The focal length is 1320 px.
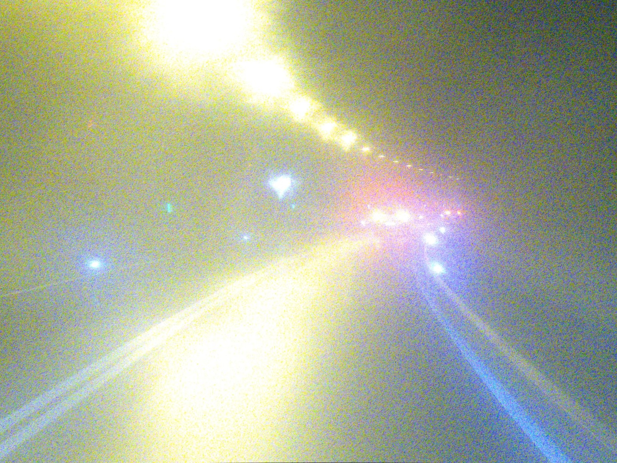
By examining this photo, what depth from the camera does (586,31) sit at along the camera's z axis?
648 inches

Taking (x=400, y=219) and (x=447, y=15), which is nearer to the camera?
(x=447, y=15)

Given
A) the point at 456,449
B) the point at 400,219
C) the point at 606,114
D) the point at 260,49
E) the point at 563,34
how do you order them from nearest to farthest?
1. the point at 456,449
2. the point at 606,114
3. the point at 563,34
4. the point at 260,49
5. the point at 400,219

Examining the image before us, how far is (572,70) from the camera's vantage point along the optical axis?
18.3 metres

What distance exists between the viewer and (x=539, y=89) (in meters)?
21.9

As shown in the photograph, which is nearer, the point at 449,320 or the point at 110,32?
the point at 449,320

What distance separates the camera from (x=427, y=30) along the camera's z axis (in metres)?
26.2

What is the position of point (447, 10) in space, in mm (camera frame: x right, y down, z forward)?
(2481, -3905, 23536)

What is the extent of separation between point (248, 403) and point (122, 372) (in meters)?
2.01

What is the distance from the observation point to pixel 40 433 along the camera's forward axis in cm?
875

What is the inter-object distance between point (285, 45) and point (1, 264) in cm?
778

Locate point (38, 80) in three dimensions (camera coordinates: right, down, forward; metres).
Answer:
(-5.78, -3.20, 28.27)

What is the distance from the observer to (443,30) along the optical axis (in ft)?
85.2

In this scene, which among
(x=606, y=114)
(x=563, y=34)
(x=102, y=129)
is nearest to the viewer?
(x=606, y=114)

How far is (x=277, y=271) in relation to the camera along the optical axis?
96.9 ft

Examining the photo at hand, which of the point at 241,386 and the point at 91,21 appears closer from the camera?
the point at 241,386

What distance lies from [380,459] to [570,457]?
119cm

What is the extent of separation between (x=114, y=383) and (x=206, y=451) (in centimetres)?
329

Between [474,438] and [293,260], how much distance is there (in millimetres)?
27052

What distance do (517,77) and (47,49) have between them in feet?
32.2

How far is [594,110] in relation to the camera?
17.0m

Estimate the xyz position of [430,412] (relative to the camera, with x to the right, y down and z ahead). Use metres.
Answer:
(0.91, 1.34, 9.83)

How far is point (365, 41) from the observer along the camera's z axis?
92.3ft
